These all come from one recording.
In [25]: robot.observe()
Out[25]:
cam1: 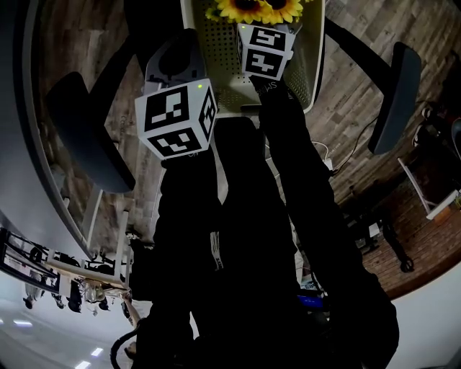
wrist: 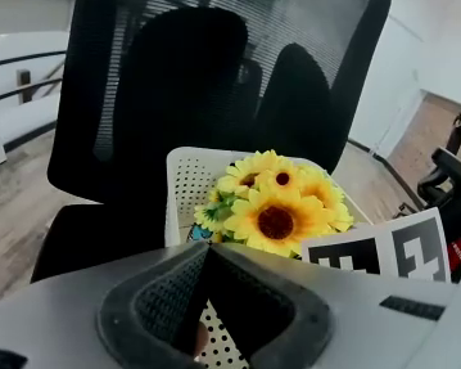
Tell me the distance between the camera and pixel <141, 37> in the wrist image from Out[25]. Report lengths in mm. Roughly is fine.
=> 147
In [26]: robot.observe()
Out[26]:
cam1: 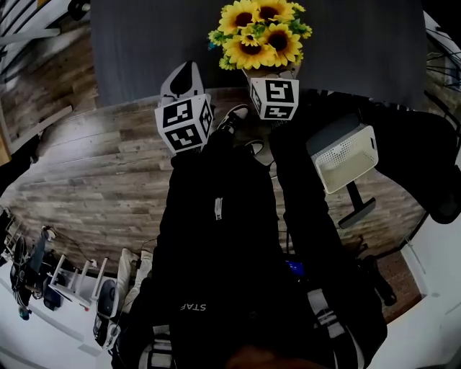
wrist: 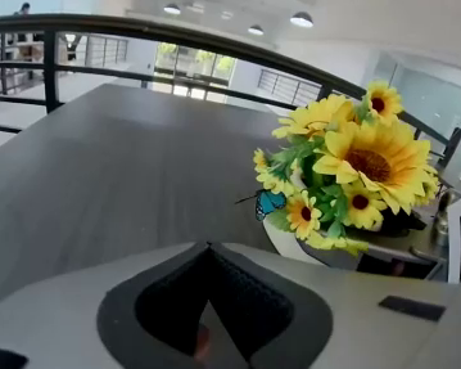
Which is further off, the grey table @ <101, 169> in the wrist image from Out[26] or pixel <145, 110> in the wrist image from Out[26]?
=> pixel <145, 110> in the wrist image from Out[26]
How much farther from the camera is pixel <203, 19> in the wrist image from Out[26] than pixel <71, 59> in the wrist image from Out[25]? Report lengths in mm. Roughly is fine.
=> 4491
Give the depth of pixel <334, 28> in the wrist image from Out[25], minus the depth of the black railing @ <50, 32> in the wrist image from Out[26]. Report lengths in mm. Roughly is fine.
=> -214
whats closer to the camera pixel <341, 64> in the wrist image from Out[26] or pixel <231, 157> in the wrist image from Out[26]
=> pixel <231, 157> in the wrist image from Out[26]
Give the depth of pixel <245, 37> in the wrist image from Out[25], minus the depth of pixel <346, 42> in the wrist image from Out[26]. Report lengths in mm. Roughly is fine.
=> -3237
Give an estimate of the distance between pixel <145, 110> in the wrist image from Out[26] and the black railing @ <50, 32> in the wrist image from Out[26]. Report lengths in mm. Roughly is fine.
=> 638
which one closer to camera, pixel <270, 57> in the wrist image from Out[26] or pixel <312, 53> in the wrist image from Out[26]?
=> pixel <270, 57> in the wrist image from Out[26]
